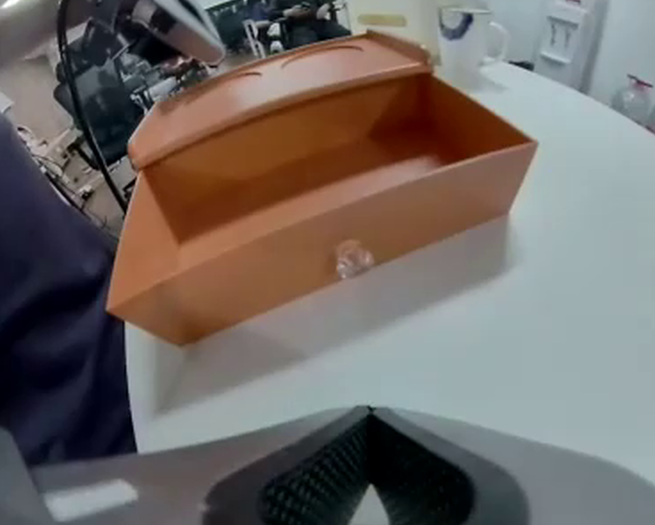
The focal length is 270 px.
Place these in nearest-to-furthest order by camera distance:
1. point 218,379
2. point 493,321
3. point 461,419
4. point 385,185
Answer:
1. point 461,419
2. point 493,321
3. point 218,379
4. point 385,185

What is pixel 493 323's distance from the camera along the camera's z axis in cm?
12.0

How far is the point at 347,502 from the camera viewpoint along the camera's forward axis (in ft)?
0.241

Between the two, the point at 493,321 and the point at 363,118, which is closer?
the point at 493,321

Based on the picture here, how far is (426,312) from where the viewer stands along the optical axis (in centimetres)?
13.4

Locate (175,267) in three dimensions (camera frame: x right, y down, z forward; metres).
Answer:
(-0.113, 0.003, 0.192)

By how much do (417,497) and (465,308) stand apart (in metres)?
0.096

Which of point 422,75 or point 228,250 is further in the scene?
point 422,75

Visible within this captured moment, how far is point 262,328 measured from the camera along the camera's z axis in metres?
0.155

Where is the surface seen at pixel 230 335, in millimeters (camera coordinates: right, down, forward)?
(-59, 43, 158)

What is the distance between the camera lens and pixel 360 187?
0.194m

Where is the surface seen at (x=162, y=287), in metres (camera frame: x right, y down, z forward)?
(-0.079, 0.011, 0.122)

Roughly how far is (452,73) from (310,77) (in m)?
0.258

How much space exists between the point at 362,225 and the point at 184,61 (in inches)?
11.90

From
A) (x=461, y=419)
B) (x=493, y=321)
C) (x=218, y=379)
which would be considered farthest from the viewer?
(x=218, y=379)

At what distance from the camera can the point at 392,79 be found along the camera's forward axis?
0.645ft

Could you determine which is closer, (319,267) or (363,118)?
(319,267)

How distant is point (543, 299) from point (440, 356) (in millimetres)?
68

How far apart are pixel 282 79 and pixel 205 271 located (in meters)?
0.182

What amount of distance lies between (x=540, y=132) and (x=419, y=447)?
11.56 inches

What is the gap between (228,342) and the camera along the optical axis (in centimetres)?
15.5

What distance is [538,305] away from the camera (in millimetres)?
116

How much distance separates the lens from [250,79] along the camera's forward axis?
0.235m
